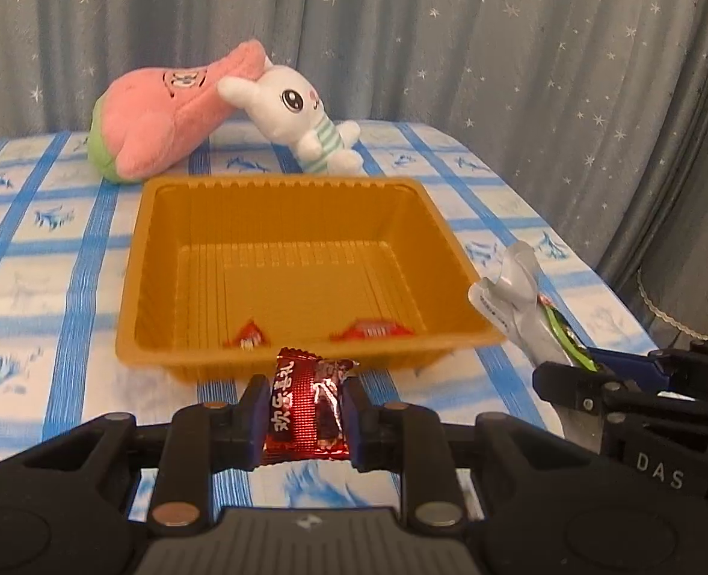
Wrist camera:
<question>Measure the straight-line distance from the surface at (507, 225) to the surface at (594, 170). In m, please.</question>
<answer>0.717 m.</answer>
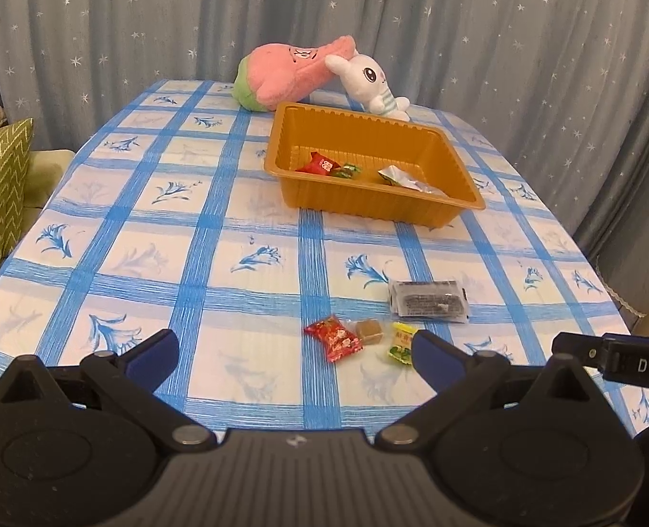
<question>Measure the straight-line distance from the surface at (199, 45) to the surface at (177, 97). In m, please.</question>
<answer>0.198 m.</answer>
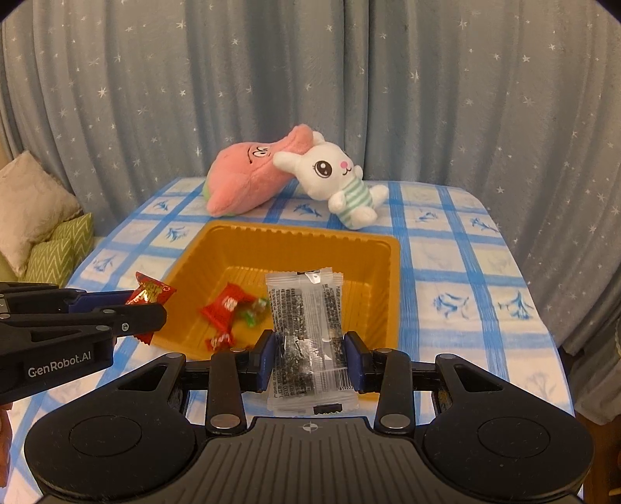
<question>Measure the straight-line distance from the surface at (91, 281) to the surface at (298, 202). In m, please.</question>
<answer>0.436 m.</answer>
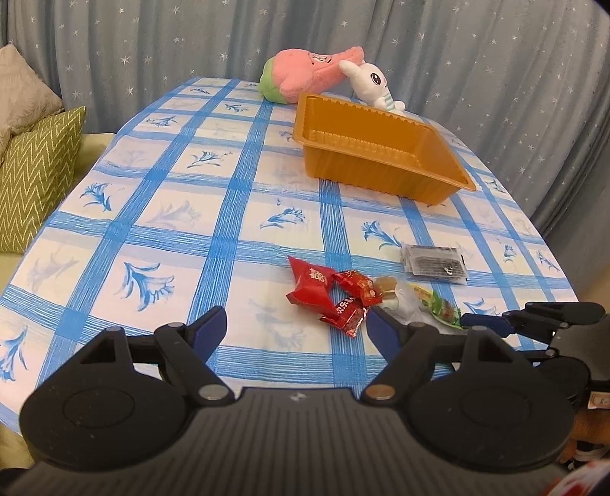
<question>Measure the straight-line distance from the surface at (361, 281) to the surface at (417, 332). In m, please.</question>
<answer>0.151 m.</answer>
